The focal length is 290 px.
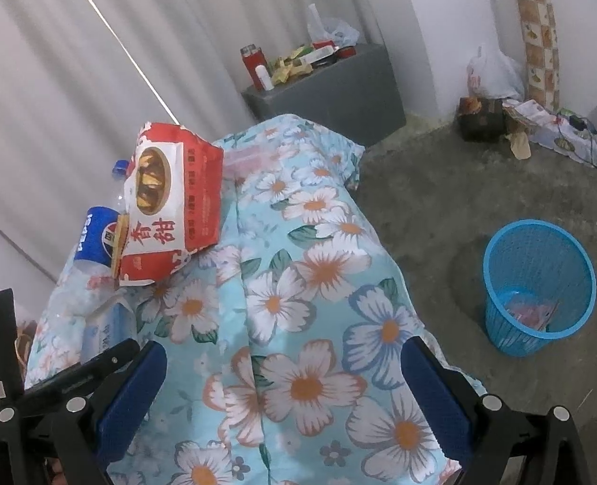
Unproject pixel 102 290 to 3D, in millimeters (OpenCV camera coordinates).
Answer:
(-288, 66, 356)

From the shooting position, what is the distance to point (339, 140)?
59.9cm

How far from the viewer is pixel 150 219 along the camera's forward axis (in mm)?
252

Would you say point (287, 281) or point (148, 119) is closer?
point (287, 281)

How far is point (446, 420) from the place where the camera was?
0.219 ft

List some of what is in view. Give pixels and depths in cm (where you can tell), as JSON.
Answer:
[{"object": "grey cabinet", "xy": [332, 88], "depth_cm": 97.1}, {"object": "blue mesh bin", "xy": [535, 281]}]

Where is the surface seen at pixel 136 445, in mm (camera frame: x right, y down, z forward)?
(-137, 172, 176)

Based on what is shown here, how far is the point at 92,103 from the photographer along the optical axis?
0.849 metres

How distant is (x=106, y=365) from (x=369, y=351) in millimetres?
193

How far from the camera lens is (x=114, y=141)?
3.232 ft

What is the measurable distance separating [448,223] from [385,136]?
1.878 ft

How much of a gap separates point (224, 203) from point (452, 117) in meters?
1.224

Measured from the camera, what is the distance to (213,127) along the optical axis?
110.8cm

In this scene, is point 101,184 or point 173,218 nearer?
point 173,218

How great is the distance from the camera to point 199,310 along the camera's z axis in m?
0.250

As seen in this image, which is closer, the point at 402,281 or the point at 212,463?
the point at 212,463

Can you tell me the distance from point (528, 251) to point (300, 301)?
57.0cm

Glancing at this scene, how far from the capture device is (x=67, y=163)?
0.927 m
